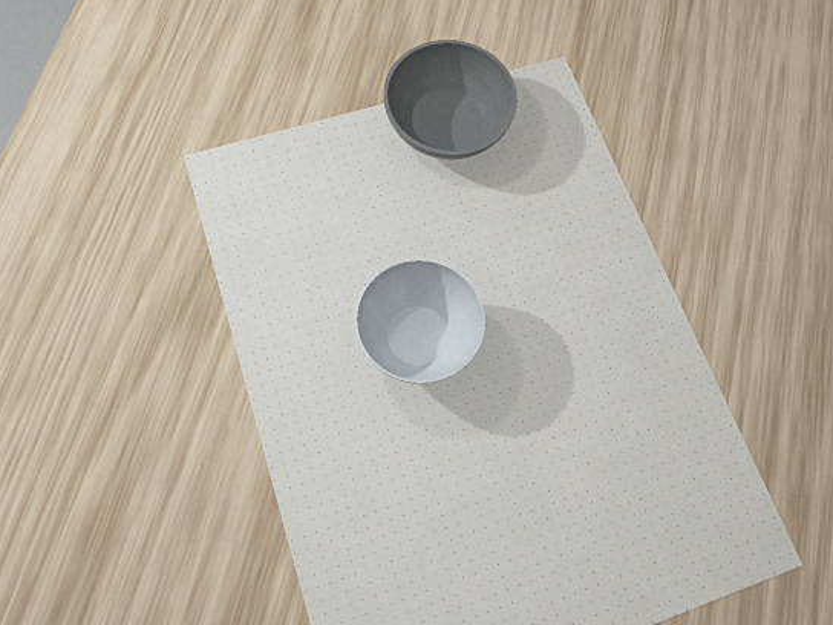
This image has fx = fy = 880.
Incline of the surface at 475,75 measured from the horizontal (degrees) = 55
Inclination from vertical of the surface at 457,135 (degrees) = 90
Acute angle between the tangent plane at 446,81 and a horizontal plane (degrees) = 45
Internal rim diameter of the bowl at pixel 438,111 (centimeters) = 11.2
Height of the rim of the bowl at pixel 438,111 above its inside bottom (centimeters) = 4.1
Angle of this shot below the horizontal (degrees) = 71
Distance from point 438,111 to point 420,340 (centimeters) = 22.6
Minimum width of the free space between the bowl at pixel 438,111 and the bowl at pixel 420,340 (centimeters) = 10.3
